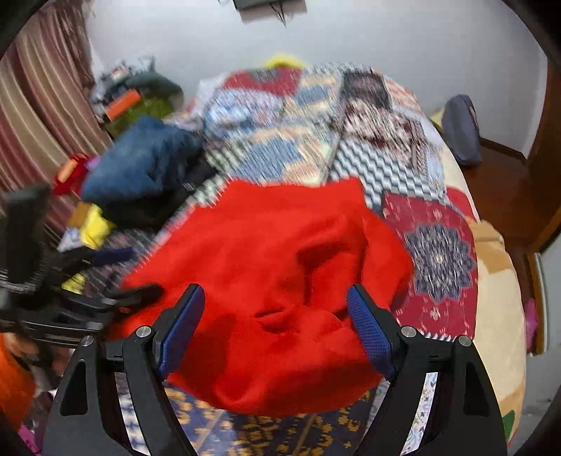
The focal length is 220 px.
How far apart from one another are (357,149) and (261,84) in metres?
0.442

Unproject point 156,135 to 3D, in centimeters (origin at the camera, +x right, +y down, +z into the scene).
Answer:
(-27.6, -22.7, 41.9)

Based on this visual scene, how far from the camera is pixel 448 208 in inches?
10.33

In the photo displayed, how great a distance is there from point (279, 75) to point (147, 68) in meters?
1.402

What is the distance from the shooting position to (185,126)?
0.562 meters

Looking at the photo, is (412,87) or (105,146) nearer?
(412,87)

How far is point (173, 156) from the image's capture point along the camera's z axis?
1.175ft

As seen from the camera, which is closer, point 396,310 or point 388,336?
point 388,336

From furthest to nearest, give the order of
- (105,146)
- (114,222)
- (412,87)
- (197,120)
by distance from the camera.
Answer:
1. (105,146)
2. (412,87)
3. (197,120)
4. (114,222)

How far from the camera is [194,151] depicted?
43.7 centimetres

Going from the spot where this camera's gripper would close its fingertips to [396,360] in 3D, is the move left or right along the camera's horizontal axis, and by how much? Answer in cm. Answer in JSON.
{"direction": "right", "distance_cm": 4.4}

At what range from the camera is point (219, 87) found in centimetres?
57.8

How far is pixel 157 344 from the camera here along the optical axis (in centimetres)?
6.4

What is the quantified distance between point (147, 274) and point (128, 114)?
1.609 m

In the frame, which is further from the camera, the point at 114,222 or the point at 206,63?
the point at 206,63

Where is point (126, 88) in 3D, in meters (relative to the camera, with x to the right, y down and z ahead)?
(-1.049, -1.021, 1.009)

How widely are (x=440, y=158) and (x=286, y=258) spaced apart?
1.572ft

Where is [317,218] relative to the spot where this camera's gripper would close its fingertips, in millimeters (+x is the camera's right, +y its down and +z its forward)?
(33, -47, 40)

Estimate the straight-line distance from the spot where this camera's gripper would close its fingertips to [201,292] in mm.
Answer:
46

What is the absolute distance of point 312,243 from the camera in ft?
0.511

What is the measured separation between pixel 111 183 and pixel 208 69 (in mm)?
1448

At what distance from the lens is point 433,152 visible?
1.238ft

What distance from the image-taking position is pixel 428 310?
19.5 cm

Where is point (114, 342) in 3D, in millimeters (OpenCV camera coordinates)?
(-65, 45, 62)

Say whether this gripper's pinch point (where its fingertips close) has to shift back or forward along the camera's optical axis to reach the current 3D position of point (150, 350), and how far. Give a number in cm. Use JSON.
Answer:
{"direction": "back", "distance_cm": 6.6}

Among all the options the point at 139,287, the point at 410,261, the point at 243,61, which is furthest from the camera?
the point at 243,61

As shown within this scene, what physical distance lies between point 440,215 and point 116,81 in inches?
77.37
